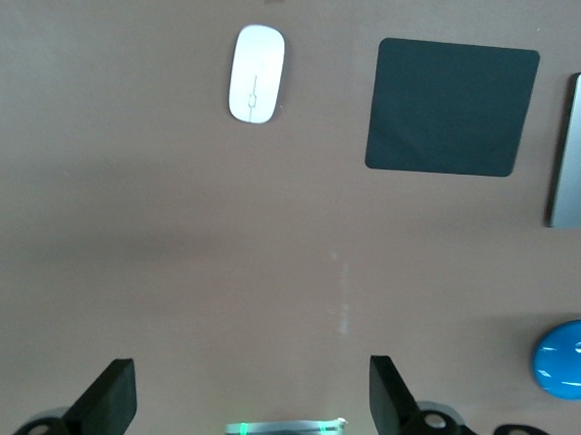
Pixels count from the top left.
How far is it, along the gripper's heading, from the fingertips to the white mouse at pixel (259, 56) (centimetres)?
=> 33.2 cm.
Report the white mouse at pixel (259, 56)'s offset above or below the gripper's aim line in the gripper's own frame. Report lengths in centimetres.
=> Up by 22.4 cm.
